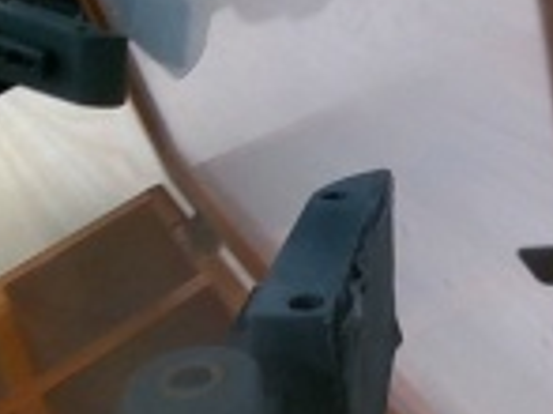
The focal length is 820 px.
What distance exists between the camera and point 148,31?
0.756 feet

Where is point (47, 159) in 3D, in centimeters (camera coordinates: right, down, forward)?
(-12.1, -2.6, 49.4)

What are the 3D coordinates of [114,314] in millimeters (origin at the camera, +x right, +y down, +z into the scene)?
(-48, 34, 279)

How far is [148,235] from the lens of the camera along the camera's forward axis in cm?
30.5

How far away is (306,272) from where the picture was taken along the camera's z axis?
0.268 ft

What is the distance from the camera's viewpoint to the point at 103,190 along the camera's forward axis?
0.45 m

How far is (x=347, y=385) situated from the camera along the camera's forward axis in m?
0.08

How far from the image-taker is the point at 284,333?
75 mm

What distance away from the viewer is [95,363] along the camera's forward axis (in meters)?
0.26

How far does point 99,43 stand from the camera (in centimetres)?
24.5

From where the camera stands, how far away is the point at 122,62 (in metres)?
0.25
